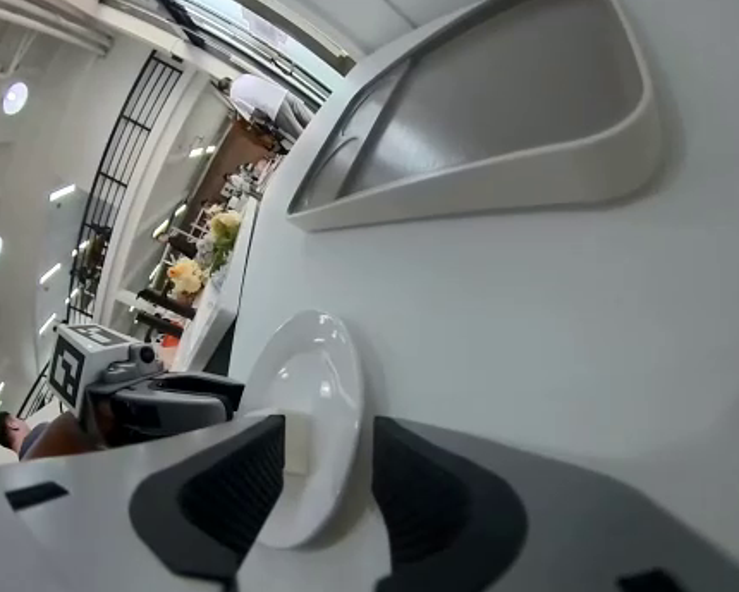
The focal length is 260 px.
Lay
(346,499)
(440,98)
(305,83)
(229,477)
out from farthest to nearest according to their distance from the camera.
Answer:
1. (305,83)
2. (440,98)
3. (346,499)
4. (229,477)

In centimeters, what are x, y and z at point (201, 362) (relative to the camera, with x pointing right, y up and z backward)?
(-31.4, -13.0, -42.0)

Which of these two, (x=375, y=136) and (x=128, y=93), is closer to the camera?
(x=375, y=136)

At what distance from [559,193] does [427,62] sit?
0.239 metres

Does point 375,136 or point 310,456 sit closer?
point 310,456

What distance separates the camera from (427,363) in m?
0.120

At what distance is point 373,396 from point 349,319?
59 mm

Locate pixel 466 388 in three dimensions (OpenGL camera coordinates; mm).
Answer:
(40, -37, -102)

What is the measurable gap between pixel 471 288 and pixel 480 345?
27 mm

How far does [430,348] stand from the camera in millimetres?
122

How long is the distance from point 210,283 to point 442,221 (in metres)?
0.890

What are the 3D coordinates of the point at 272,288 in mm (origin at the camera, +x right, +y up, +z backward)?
(-128, 10, -326)

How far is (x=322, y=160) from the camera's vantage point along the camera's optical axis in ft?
0.998

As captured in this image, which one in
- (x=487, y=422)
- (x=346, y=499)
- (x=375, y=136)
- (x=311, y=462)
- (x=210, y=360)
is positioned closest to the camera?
(x=487, y=422)

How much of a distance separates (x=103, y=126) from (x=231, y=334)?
561.5cm

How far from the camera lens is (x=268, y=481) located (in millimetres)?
82

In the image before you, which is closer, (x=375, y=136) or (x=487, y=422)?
(x=487, y=422)

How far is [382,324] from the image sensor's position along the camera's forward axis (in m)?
0.152

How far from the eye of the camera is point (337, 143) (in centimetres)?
29.5

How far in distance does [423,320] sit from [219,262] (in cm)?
86.8

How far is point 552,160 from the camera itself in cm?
7.7

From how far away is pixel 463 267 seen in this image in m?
0.127

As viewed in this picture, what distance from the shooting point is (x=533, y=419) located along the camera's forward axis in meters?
0.079
